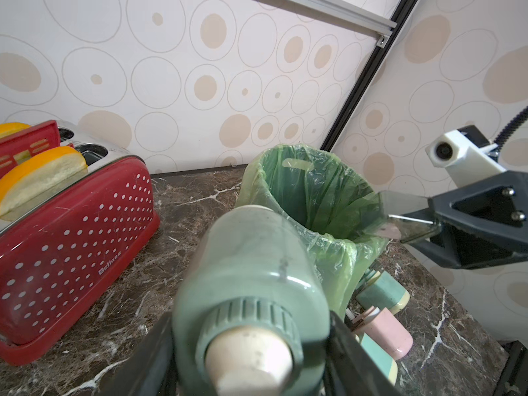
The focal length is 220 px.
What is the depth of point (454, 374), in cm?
44.2
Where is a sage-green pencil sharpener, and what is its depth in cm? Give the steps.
Pixel: (249, 274)
Edges: (174, 300), (326, 300)
Size in pixels = 326 - 174 = 152 px
Actual size ≈ 5.1 cm
Depth = focal length · actual size / size in pixels = 220 · 5.1 / 152 = 7.4 cm
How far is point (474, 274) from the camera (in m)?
0.595
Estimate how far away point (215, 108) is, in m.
0.590
